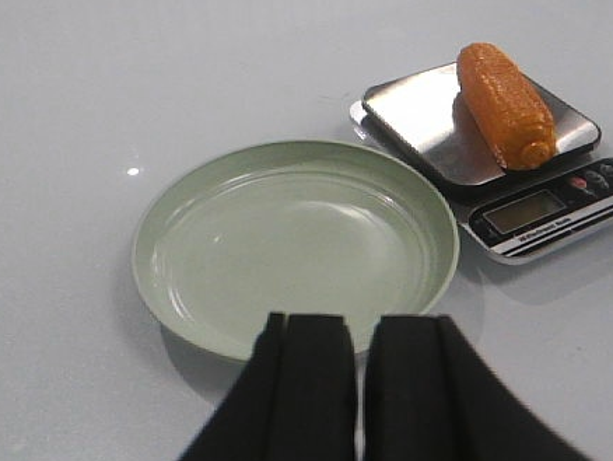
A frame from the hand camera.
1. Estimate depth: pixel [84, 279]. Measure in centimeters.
44.7
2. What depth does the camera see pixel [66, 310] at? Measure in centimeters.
42.8
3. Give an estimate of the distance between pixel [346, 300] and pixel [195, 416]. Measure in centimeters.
10.6
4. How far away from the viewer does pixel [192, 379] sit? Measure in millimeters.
384
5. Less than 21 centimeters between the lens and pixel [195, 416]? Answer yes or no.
No.
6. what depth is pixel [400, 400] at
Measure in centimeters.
9.3
